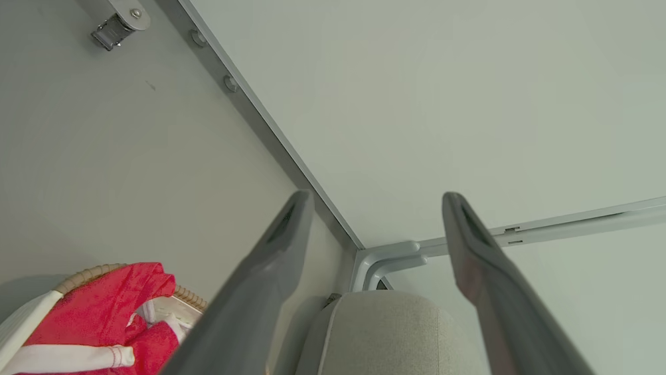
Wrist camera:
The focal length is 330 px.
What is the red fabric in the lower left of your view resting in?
A woven basket
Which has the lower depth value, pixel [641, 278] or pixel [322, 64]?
pixel [322, 64]
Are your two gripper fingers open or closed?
Open
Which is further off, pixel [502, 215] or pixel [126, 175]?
pixel [502, 215]
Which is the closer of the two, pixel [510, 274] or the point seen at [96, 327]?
pixel [510, 274]
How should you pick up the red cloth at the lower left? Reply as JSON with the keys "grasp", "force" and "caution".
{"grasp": "pinch a loose fold of the fabric", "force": "gentle", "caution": "lift slowly so that nothing else gets dragged along"}
